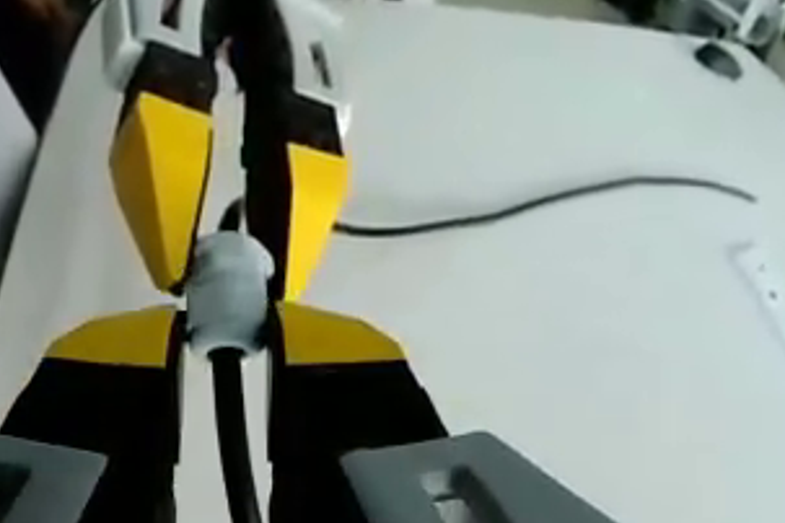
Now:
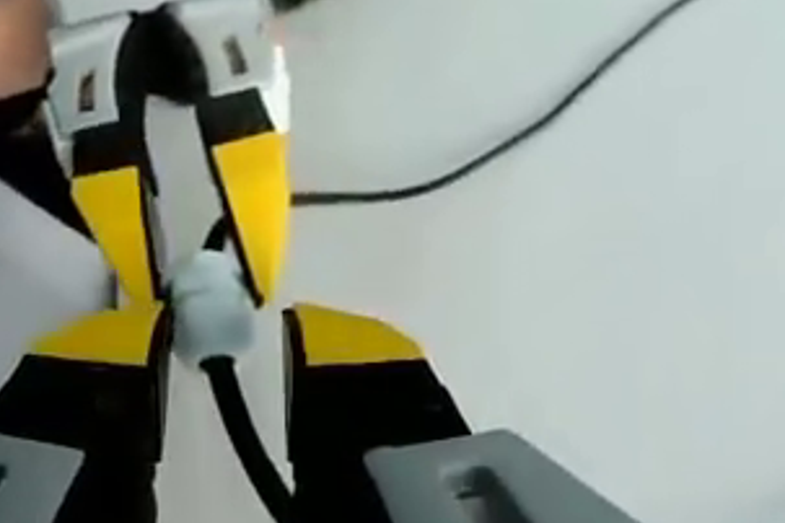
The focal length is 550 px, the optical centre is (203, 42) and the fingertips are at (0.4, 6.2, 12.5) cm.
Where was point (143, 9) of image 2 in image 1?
out of view
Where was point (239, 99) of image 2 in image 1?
[318, 109]
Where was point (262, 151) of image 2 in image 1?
[328, 172]
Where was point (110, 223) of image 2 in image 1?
[172, 158]
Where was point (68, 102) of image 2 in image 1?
[151, 5]
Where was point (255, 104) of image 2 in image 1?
[330, 123]
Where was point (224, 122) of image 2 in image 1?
[299, 123]
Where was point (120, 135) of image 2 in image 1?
[194, 72]
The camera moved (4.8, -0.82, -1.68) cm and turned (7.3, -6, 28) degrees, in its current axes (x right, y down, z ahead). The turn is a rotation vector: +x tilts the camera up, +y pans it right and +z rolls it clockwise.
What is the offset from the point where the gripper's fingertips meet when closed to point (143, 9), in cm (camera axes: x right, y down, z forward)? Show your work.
In image 1: out of view, so can't triangulate
Estimated depth ~ 19.4 cm
Right of the camera = (x - centre x) * depth / focal length = (143 - 203) * 19.4 / 550 = -2.1 cm
Down from the camera = (y - centre y) * depth / focal length = (9 - 42) * 19.4 / 550 = -1.2 cm
Offset = (right, down, depth) - fingertips = (-2.1, -1.2, 19.4) - (0.4, 6.2, 12.5) = (-2.5, -7.4, 6.9) cm
Between the fingers? no
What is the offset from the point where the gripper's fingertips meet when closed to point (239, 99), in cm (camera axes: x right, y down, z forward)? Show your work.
In image 1: (318, 109)
Lens distortion: small
Corrected for the turn = (318, 109) rotated by (-7.3, 6, -28) degrees = (416, 102)
Parallax in x = 416 - 239 = 177 px
Pixels from centre = 416 - 203 = 213 px
Depth = (focal length * move right - pixels from centre * move ahead) / parallax = (550 * 4.8 - 213 * (-1.68)) / 177 = (2640 - (-357.84)) / 177 = 2997.84 / 177 = 16.9 cm
Right of the camera = (x - centre x) * depth / focal length = (239 - 203) * 16.9 / 550 = 1.1 cm
Down from the camera = (y - centre y) * depth / focal length = (99 - 42) * 16.9 / 550 = 1.8 cm
Offset = (right, down, depth) - fingertips = (1.1, 1.8, 16.9) - (0.4, 6.2, 12.5) = (0.7, -4.4, 4.4) cm
Between the fingers? no
